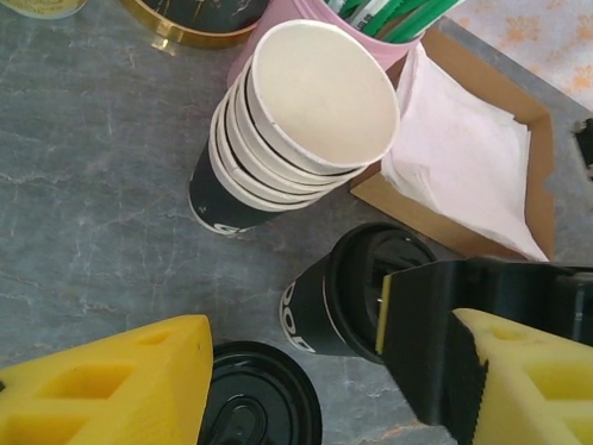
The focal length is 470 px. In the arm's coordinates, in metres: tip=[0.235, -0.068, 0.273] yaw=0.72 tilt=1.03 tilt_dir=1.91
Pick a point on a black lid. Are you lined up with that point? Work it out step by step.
Black lid: at (263, 405)
Where the gripper would land if lowered straight down: (119, 380)
Gap right in the image ≈ 0.071 m
Gap up in the image ≈ -0.014 m
Image right, in the arm's axes = (cos(yaw), sin(yaw)) = (cos(0.72), sin(0.72)) = (0.752, 0.659)
Image up, in the arm's axes = (-sin(yaw), cos(yaw)) = (-0.659, 0.752)
Move = gap right × image right + gap up × image up = 0.071 × (0.752, 0.659) + (-0.014) × (-0.659, 0.752) = (0.063, 0.036) m
Goal = tip + move = (0.235, -0.068) + (0.063, 0.036) = (0.298, -0.032) m
Length of the move = √(0.063² + 0.036²) = 0.073 m
Lined up (within 0.02 m)? 0.073 ≥ 0.02, so no
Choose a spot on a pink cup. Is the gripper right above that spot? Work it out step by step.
Pink cup: at (298, 0)
Where the gripper would land if lowered straight down: (119, 380)
Gap right in the image ≈ 0.052 m
Gap up in the image ≈ 0.229 m
Image right, in the arm's axes = (cos(yaw), sin(yaw)) = (cos(0.72), sin(0.72)) = (0.752, 0.659)
Image up, in the arm's axes = (-sin(yaw), cos(yaw)) = (-0.659, 0.752)
Move = gap right × image right + gap up × image up = 0.052 × (0.752, 0.659) + 0.229 × (-0.659, 0.752) = (-0.112, 0.206) m
Goal = tip + move = (0.235, -0.068) + (-0.112, 0.206) = (0.123, 0.138) m
Length of the move = √((-0.112)² + 0.206²) = 0.234 m
Lined up (within 0.02 m)? 0.234 ≥ 0.02, so no
